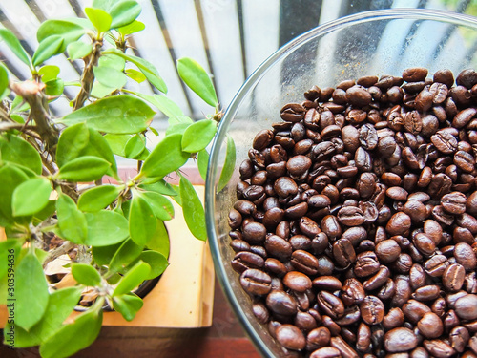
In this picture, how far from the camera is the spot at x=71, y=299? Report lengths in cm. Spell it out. twenty centimetres
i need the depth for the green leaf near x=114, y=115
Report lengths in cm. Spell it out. twenty-one centimetres
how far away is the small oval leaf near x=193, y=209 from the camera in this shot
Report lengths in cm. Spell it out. twenty-three centimetres
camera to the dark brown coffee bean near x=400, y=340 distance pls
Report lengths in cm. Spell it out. twenty-two centimetres
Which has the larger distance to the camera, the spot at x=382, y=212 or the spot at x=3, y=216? the spot at x=382, y=212
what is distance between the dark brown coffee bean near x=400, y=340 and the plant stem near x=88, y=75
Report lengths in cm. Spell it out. sixteen centimetres
